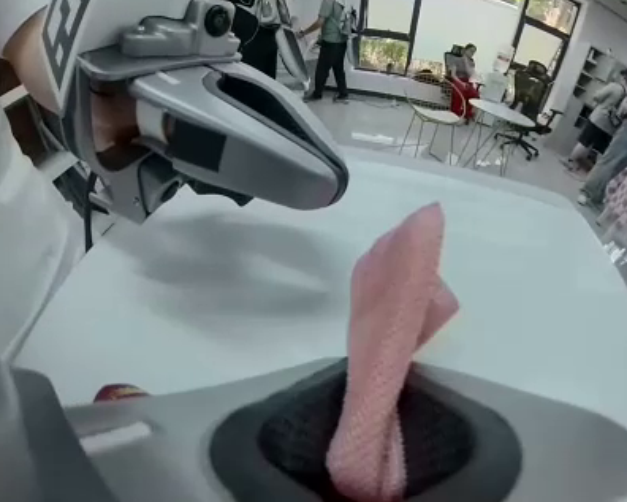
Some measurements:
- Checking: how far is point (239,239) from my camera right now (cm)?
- 24.3 cm
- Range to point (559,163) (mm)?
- 2158 mm
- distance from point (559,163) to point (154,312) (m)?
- 4.344 m
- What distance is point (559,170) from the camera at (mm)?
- 2051 mm
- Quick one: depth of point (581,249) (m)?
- 0.189 m
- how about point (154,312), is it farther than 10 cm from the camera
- Yes
